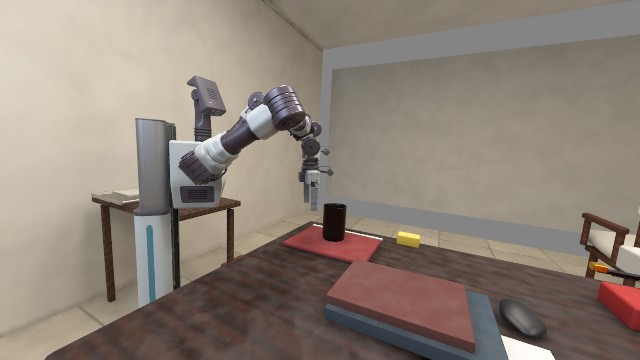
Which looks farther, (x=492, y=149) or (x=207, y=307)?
(x=492, y=149)

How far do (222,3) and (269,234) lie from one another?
105.23 inches

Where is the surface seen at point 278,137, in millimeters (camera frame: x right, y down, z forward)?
(-611, -626, 3490)

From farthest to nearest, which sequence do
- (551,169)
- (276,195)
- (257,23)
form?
(551,169) → (276,195) → (257,23)

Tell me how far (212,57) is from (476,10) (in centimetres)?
325.3

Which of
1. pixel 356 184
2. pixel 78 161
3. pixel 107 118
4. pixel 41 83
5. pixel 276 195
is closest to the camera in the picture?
pixel 41 83

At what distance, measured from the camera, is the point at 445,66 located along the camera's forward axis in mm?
4581

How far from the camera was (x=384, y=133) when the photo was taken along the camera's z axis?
5220mm

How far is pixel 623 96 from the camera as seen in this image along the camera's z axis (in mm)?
3577

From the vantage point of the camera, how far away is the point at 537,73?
3.99 metres

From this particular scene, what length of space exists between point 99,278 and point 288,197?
8.033ft

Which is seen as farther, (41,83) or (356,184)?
(356,184)

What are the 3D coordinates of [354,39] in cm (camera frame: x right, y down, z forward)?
(57.4, -233.7, 394.0)

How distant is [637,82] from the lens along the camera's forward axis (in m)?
3.50

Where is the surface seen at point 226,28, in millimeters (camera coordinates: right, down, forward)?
(-990, -1604, 2507)

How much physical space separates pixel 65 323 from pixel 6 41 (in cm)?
167.5

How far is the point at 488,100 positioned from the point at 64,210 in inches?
226.21

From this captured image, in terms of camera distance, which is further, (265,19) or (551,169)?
(551,169)

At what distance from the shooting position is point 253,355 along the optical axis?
1.471ft

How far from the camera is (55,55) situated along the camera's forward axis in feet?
4.75

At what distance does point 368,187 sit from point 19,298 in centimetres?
505.0

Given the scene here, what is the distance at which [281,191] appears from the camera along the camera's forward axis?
3.70 m

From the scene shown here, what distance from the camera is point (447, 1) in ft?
9.34
